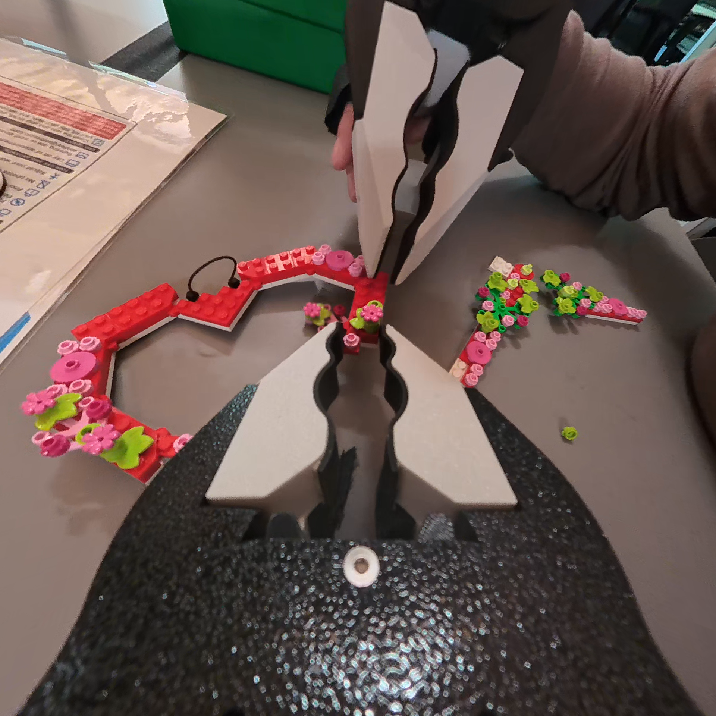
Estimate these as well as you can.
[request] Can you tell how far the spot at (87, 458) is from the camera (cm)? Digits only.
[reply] 12.8
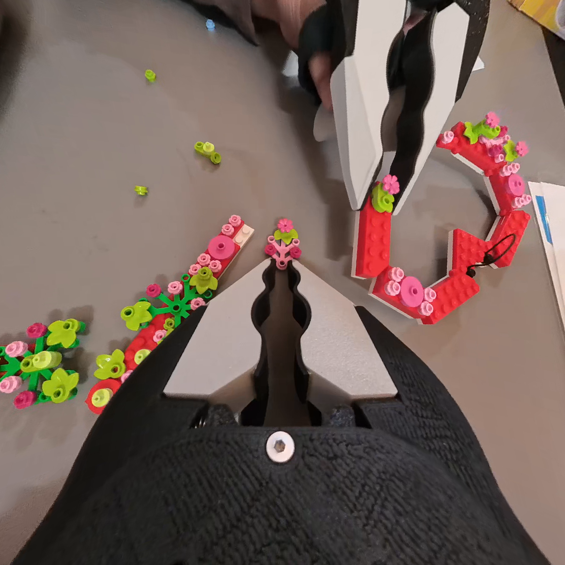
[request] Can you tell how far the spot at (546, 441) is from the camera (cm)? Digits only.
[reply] 13.9
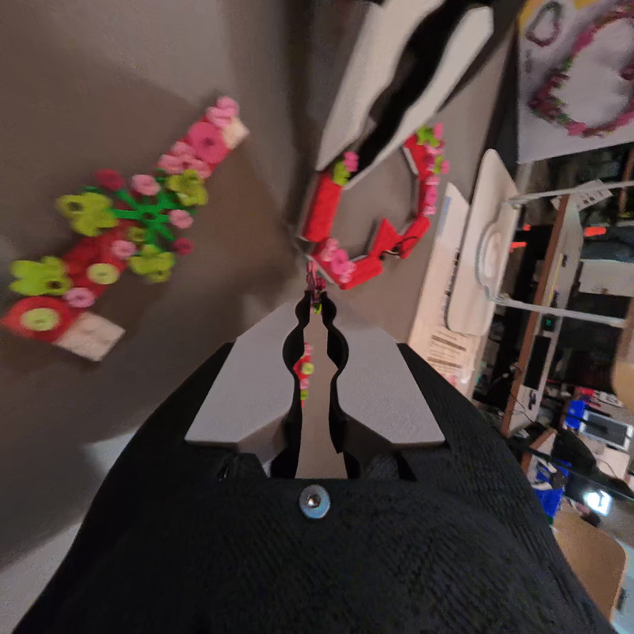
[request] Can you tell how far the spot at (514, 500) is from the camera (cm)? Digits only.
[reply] 5.4
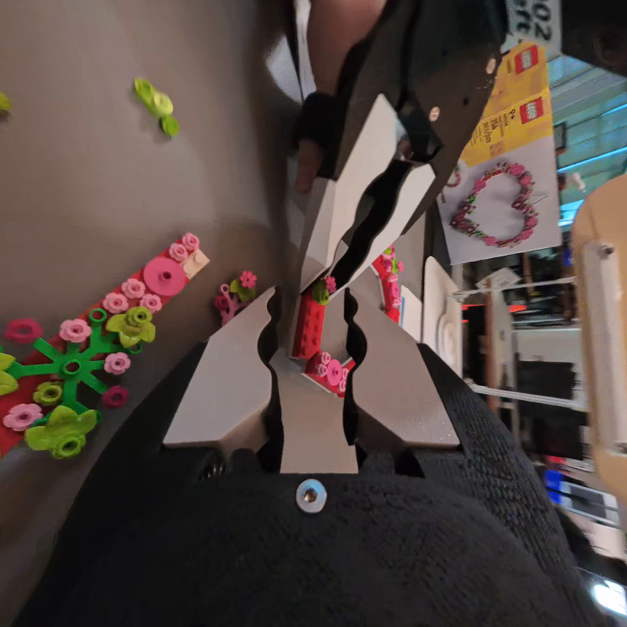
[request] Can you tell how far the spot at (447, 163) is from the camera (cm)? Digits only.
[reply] 15.9
